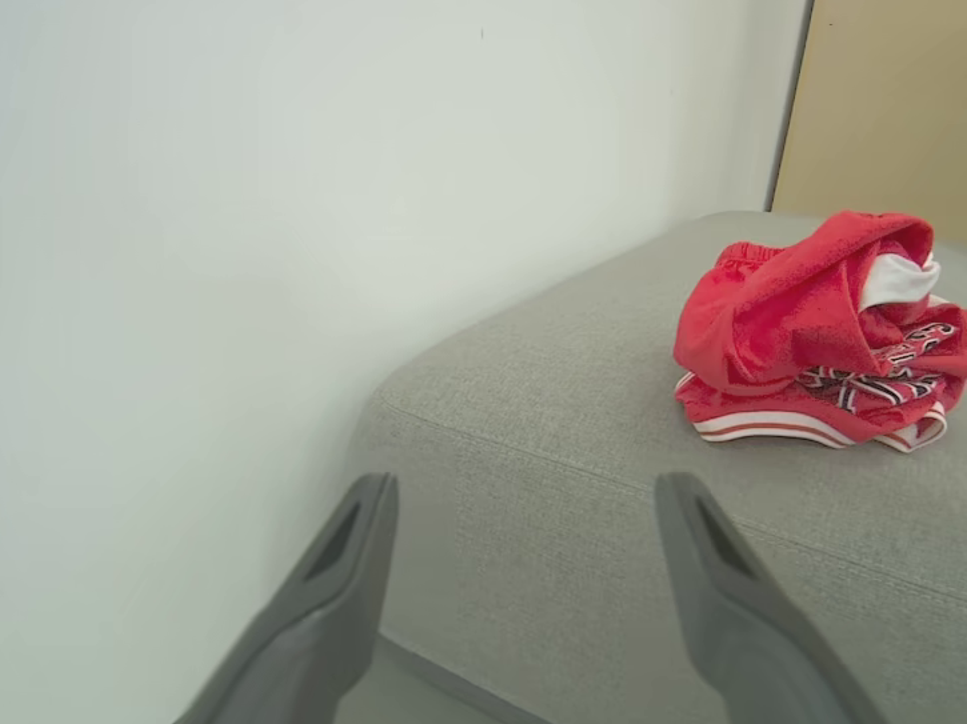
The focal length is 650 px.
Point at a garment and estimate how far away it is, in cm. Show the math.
Location: (834, 360)
Endpoints: (838, 447), (851, 212)
Span in pixels = √((851 − 838)² + (447 − 212)²) = 235 px
Physical span ≈ 14.4 cm
Depth = focal length × physical span / span in pixels = 650 × 14.4 / 235 = 39.8 cm
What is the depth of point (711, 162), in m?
1.299
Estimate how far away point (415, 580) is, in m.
0.519
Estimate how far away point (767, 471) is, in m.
0.410
